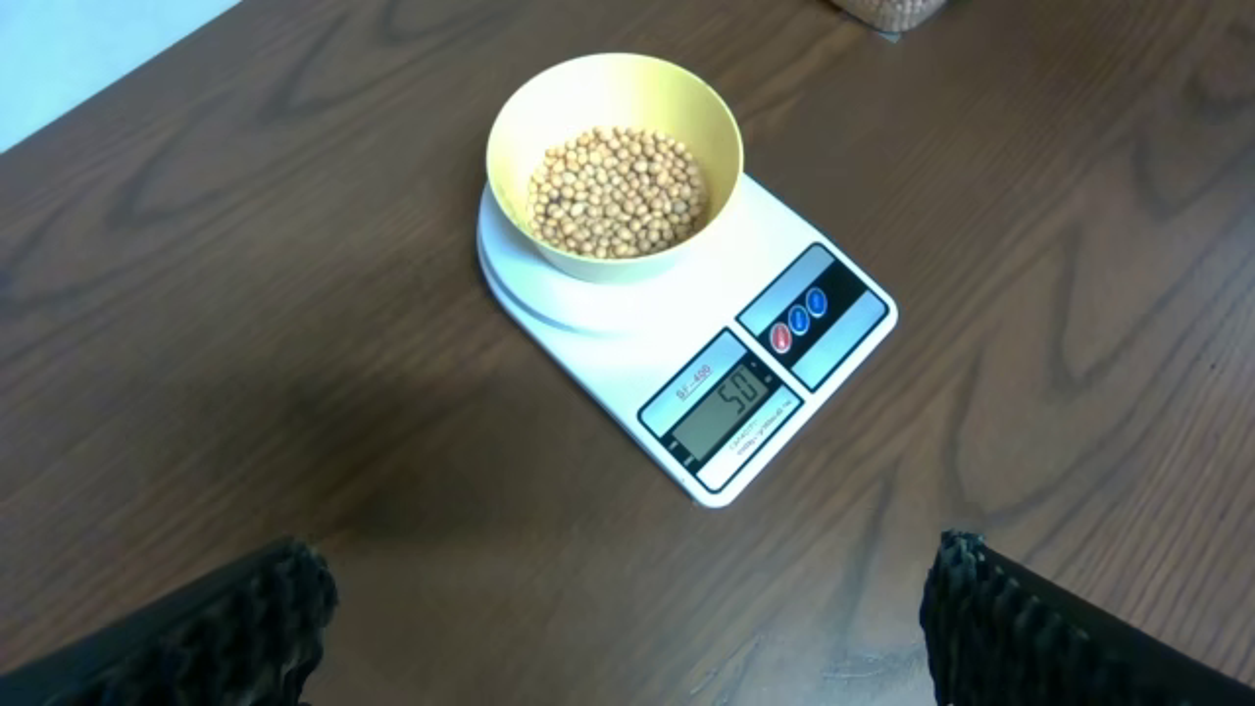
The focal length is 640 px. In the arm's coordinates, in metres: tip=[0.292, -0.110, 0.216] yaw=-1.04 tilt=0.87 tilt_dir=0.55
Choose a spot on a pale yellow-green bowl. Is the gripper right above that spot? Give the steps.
Pale yellow-green bowl: pixel (608, 89)
Spot straight below the gripper: (640, 615)
Offset right in the picture: about -0.016 m
Offset up in the picture: about 0.248 m
Picture right, in the arm's axes = (cos(yaw), sin(yaw)) = (cos(-1.04), sin(-1.04)) = (0.506, -0.862)
Picture up, in the arm's axes = (-sin(yaw), cos(yaw)) = (0.862, 0.506)
Move = offset right * picture right + offset up * picture up = -0.016 * (0.506, -0.862) + 0.248 * (0.862, 0.506) = (0.206, 0.139) m
Target = tip + move = (0.292, -0.110) + (0.206, 0.139) = (0.498, 0.029) m
Length of the move = sqrt(0.206^2 + 0.139^2) = 0.249 m
Lined up (within 0.02 m)? 0.249 >= 0.02, so no
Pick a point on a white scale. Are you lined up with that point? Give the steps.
White scale: pixel (712, 352)
Spot straight below the gripper: (640, 615)
Offset right in the picture: about 0.037 m
Offset up in the picture: about 0.123 m
Picture right, in the arm's axes = (cos(yaw), sin(yaw)) = (cos(-1.04), sin(-1.04)) = (0.506, -0.862)
Picture up, in the arm's axes = (-sin(yaw), cos(yaw)) = (0.862, 0.506)
Move = offset right * picture right + offset up * picture up = 0.037 * (0.506, -0.862) + 0.123 * (0.862, 0.506) = (0.125, 0.030) m
Target = tip + move = (0.292, -0.110) + (0.125, 0.030) = (0.417, -0.080) m
Length of the move = sqrt(0.125^2 + 0.030^2) = 0.129 m
Lined up (within 0.02 m)? 0.129 >= 0.02, so no
